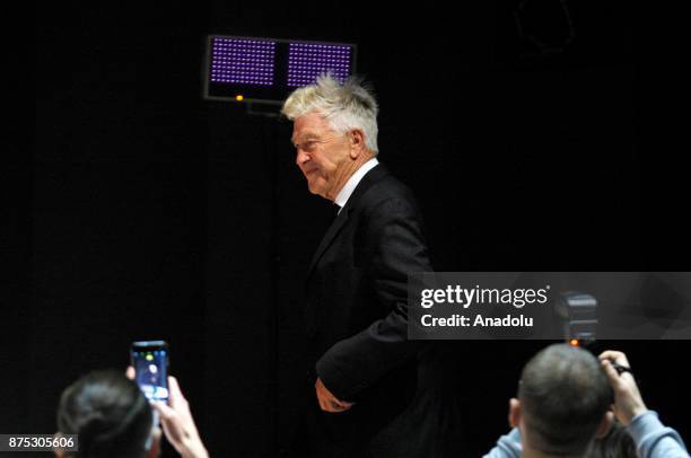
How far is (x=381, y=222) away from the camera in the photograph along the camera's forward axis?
614 cm

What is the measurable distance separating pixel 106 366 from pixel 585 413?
519 cm

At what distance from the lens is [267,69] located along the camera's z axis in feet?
26.5

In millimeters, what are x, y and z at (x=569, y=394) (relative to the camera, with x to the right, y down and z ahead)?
(408, 301, 3834)

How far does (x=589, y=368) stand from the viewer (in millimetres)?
3906

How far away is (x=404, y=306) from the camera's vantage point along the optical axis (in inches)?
235

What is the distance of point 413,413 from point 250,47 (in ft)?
7.48

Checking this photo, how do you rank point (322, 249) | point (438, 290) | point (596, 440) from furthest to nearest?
point (438, 290), point (322, 249), point (596, 440)

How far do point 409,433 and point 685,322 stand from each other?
283cm

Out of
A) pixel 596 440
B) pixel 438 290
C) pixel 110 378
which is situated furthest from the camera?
pixel 438 290

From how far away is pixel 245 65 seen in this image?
8.05 metres

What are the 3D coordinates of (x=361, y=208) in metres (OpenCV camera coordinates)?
(0.05, -0.06, 6.30)

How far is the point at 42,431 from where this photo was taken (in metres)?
8.62

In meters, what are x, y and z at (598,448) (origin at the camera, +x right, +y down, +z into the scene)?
(0.52, 0.45, 4.29)

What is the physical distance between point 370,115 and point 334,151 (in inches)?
7.9

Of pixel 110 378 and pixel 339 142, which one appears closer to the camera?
pixel 110 378

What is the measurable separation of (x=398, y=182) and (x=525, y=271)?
8.44 feet

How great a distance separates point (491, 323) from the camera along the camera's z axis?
888cm

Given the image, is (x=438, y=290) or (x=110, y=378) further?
(x=438, y=290)

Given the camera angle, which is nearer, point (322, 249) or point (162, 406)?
point (162, 406)

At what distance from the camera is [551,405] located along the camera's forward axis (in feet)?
12.5

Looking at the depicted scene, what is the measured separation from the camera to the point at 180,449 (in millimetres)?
3988

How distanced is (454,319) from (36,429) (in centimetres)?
177
